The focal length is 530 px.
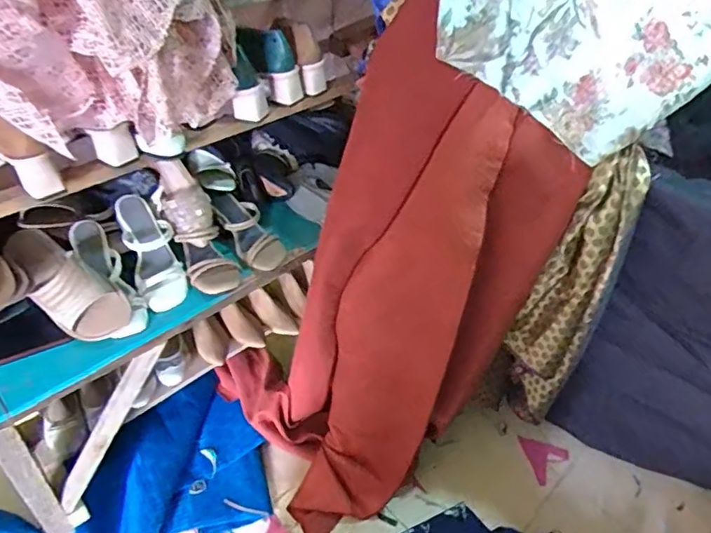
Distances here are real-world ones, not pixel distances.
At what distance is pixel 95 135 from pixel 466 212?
607mm

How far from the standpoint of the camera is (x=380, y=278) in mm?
1076

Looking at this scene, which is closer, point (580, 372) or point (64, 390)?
point (64, 390)

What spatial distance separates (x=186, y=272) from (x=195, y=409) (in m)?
0.53

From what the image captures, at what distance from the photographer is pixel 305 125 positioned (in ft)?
3.67

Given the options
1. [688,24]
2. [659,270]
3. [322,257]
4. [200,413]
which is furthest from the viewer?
[200,413]

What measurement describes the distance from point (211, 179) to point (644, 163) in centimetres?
76.6

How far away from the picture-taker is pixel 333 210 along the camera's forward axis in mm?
1034

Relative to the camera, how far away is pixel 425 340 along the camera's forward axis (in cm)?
110.5

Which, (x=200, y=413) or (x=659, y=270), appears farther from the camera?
(x=200, y=413)

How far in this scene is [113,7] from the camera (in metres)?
0.61

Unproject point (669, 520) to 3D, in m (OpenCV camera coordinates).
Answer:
(0.766, 0.620, 1.304)

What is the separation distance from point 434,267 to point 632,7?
1.682ft

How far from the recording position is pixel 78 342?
86.8 cm

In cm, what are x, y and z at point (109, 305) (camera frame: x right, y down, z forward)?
(-39.7, 6.3, 86.4)

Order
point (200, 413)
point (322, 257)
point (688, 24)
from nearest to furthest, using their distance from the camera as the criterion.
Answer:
1. point (688, 24)
2. point (322, 257)
3. point (200, 413)

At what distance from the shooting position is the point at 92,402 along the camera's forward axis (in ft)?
3.66

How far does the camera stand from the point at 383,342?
3.816ft

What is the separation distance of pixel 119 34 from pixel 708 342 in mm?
1054

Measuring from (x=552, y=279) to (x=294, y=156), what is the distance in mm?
592

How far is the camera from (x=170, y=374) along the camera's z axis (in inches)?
47.46

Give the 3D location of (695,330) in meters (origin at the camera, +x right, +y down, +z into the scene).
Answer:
(0.616, 0.116, 0.970)
